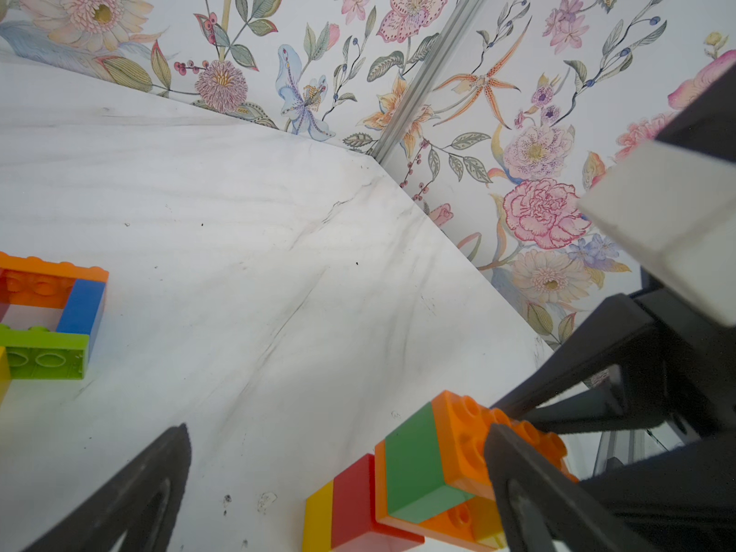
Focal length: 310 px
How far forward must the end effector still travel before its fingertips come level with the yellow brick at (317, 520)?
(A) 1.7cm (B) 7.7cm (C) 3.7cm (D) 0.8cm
C
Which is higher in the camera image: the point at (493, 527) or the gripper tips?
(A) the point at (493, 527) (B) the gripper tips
B
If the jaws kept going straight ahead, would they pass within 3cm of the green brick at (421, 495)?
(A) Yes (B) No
B
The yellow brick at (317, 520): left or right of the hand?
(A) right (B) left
B
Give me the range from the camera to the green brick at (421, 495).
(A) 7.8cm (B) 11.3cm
B
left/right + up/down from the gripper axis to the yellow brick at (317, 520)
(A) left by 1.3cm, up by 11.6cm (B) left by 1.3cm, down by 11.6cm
B
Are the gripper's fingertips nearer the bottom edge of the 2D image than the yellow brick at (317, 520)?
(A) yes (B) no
B
